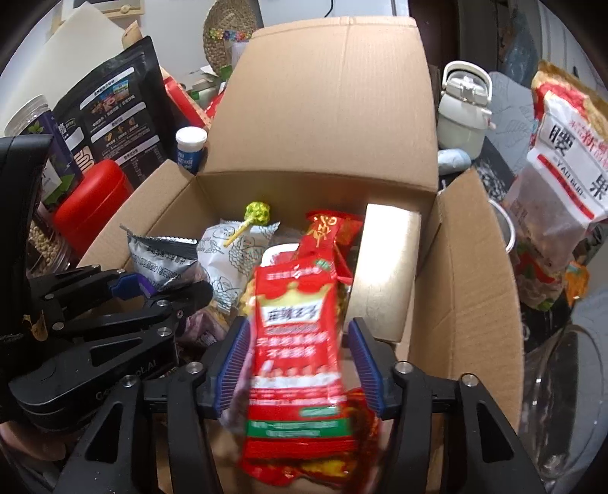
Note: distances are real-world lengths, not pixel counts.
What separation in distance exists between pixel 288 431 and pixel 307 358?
4.3cm

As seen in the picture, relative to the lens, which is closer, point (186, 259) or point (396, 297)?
point (186, 259)

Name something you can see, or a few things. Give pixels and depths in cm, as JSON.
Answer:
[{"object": "blurred red snack packet", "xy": [296, 342], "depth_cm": 13.1}, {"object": "pale flask", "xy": [464, 110], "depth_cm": 25.2}]

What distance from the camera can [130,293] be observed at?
131mm

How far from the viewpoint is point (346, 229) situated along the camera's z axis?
0.182 metres

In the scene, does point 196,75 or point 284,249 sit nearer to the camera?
point 284,249

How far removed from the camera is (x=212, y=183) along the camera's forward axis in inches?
8.76

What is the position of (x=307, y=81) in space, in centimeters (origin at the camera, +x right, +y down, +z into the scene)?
(0.8, -17.7, 18.5)

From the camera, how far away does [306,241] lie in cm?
18.0

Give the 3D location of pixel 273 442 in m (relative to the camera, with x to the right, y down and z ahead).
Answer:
(-0.013, 0.092, 0.091)

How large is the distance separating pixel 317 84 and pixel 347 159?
9.2cm

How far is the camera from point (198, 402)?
0.201ft

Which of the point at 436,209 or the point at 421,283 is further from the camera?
the point at 421,283

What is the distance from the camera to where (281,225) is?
9.10 inches

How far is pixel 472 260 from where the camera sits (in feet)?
0.323

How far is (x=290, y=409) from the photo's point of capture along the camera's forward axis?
10.3cm

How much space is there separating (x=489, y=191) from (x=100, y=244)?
0.500m

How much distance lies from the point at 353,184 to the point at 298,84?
0.124 m
